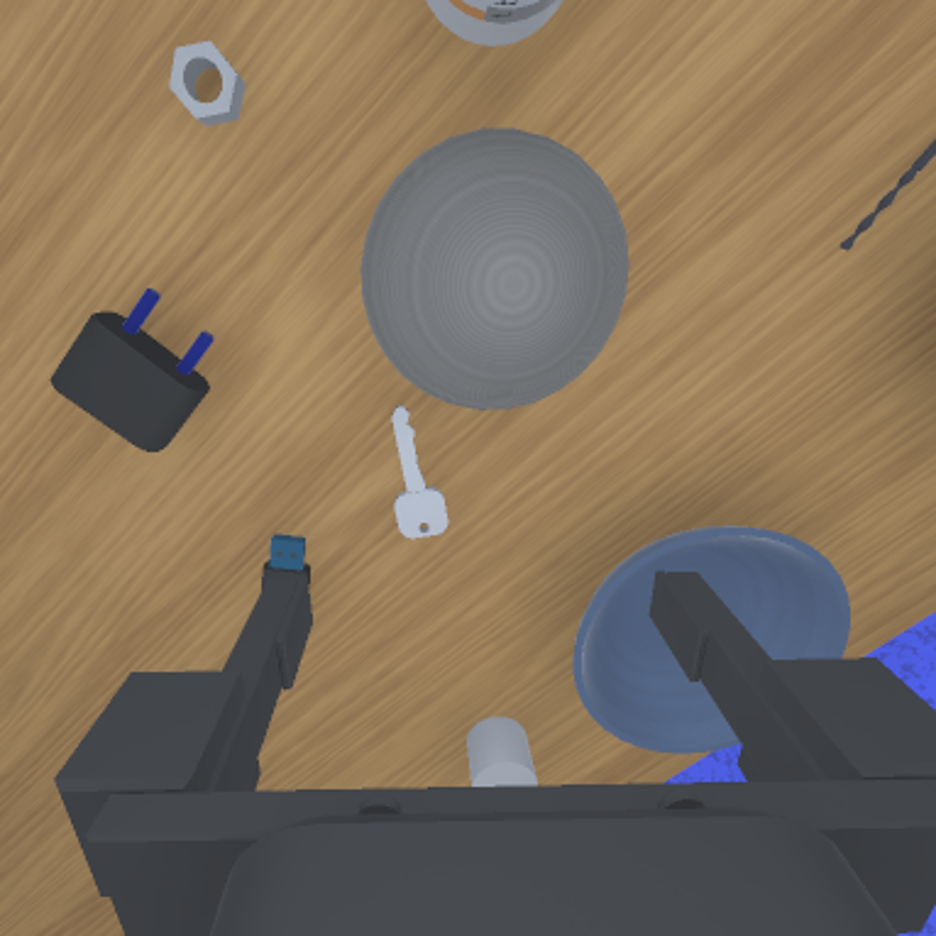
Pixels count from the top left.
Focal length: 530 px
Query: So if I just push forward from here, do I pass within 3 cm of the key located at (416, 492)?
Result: yes
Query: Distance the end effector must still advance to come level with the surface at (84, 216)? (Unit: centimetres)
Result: Roughly 7.6 cm ahead of the tips.
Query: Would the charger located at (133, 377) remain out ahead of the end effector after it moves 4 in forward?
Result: no
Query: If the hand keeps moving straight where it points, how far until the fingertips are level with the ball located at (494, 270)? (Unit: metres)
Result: That'd be 0.012 m.
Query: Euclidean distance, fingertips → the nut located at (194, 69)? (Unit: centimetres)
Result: roughly 15.8 cm
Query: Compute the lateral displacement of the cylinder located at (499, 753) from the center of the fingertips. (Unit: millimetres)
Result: 17 mm to the right, roughly.
